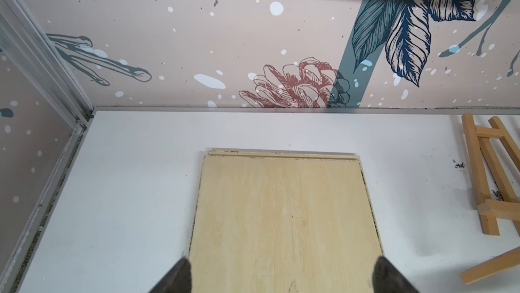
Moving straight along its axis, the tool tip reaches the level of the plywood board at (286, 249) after 18.1 cm.
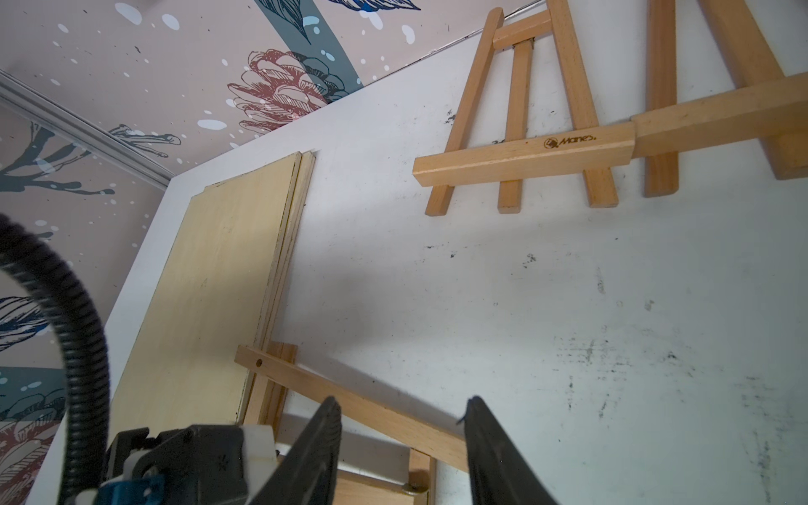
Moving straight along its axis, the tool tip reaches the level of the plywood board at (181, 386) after 19.9 cm.
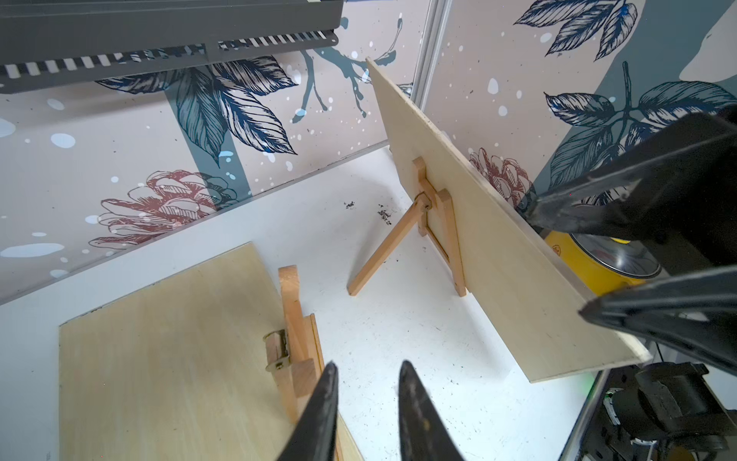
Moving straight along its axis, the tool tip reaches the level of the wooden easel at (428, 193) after 29.8 cm.
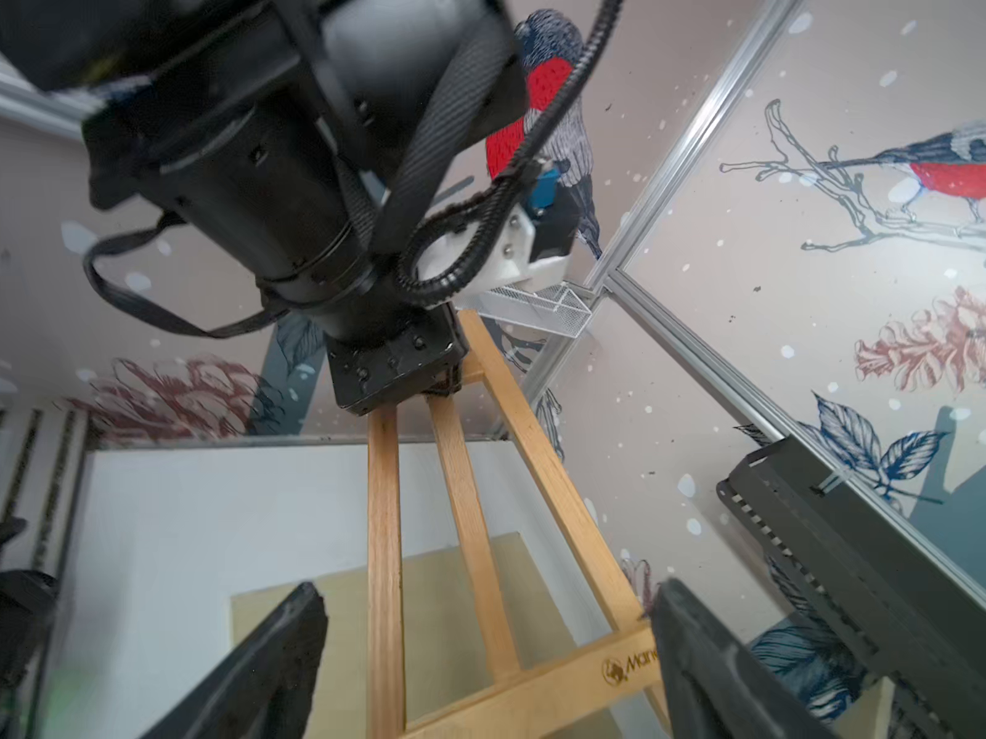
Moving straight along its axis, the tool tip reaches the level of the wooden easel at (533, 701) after 4.1 cm.
